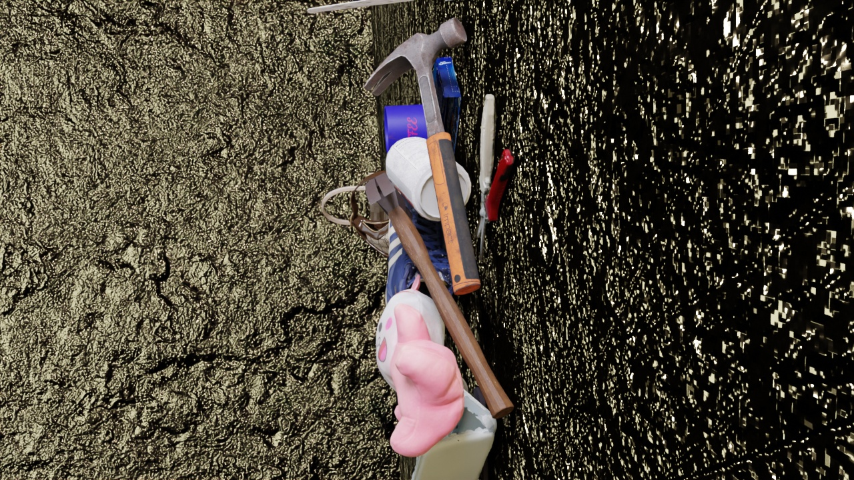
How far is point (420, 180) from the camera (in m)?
0.759
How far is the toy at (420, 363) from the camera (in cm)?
69.5
